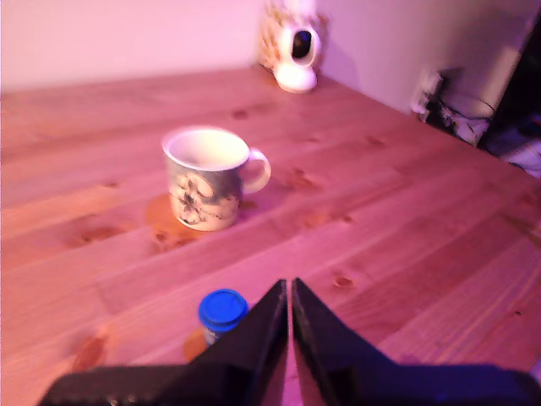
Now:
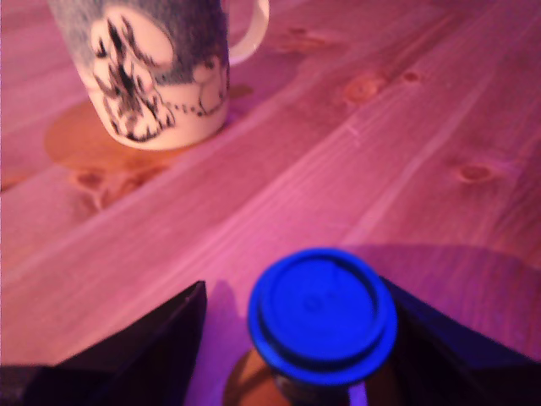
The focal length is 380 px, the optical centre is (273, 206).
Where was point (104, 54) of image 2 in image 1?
[184, 188]
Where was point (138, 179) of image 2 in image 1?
[182, 242]
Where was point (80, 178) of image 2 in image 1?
[157, 235]
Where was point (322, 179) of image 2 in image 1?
[267, 265]
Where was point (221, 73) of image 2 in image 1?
[235, 202]
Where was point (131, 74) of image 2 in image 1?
[193, 198]
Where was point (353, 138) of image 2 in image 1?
[294, 247]
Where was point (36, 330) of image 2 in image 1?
[125, 295]
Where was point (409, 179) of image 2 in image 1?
[309, 276]
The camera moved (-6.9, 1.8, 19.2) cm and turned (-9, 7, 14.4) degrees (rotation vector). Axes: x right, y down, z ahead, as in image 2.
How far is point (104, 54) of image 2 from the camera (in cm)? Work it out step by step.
Match in image 1: (184, 188)
Lens distortion: small
With the camera's turn undone = (184, 188) rotated by (9, -7, -14.4) degrees = (122, 156)
Shift in y = 156 − 54 = 102 px
Pixels from centre = 156 − 206 = -50 px
Depth = (focal length × move down − pixels from centre × move ahead) ÷ shift = (380 × 1.8 − (-50) × 19.2) ÷ 102 = (684 − (-960)) ÷ 102 = 1644 ÷ 102 = 16.1 cm
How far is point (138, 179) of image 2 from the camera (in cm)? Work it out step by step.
Match in image 1: (182, 242)
Lens distortion: small
With the camera's turn undone = (182, 242) rotated by (9, -7, -14.4) degrees = (137, 211)
Shift in y = 211 − 179 = 32 px
Pixels from centre = 211 − 206 = 5 px
Depth = (focal length × move down − pixels from centre × move ahead) ÷ shift = (380 × 1.8 − 5 × 19.2) ÷ 32 = (684 − 96) ÷ 32 = 588 ÷ 32 = 18.4 cm
